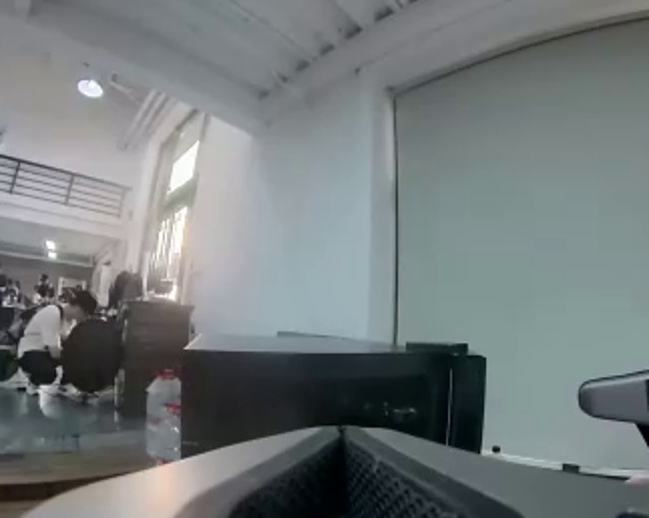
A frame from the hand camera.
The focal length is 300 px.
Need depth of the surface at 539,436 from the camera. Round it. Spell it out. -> four feet
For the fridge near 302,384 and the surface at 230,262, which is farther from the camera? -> the surface at 230,262
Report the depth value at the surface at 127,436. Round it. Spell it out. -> six feet
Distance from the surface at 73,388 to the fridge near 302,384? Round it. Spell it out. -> ten feet
